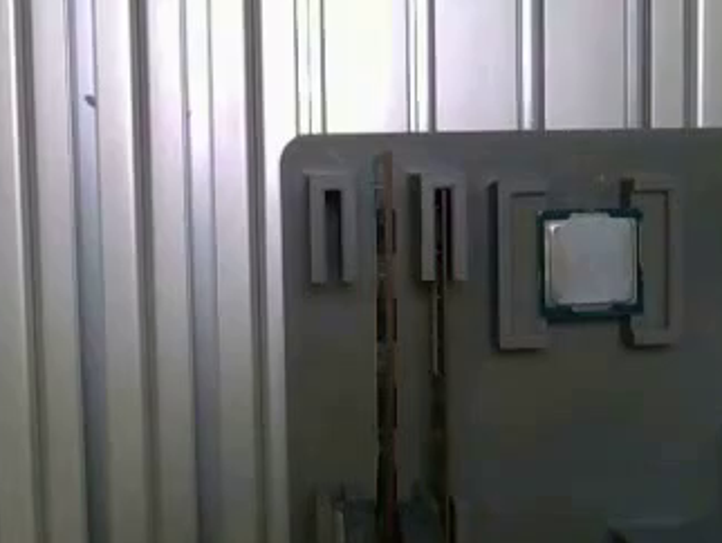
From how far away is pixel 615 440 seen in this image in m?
0.321

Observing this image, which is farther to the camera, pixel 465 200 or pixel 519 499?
pixel 519 499

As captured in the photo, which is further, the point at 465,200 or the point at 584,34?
the point at 584,34

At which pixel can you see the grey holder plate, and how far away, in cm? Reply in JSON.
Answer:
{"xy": [545, 447], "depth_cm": 31.9}

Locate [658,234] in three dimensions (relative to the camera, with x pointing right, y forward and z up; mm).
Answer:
(101, 307, 13)

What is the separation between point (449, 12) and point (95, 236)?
0.148 metres

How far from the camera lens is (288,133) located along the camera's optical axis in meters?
0.310

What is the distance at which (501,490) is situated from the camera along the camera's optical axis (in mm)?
319

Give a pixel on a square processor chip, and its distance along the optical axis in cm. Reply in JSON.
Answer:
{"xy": [593, 261], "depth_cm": 30.3}

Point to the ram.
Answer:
[386,357]

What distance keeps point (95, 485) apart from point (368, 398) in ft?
0.338

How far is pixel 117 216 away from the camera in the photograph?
307 millimetres

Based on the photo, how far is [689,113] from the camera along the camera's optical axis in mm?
324

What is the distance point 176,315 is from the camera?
0.312 meters

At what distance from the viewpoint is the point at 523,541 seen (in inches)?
12.63

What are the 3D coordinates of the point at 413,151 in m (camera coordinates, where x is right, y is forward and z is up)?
(0.018, 0.306, 0.041)

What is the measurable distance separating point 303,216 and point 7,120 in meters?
0.108

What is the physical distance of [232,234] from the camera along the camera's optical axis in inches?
12.25

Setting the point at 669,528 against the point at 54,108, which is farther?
the point at 669,528

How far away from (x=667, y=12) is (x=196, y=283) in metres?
0.194
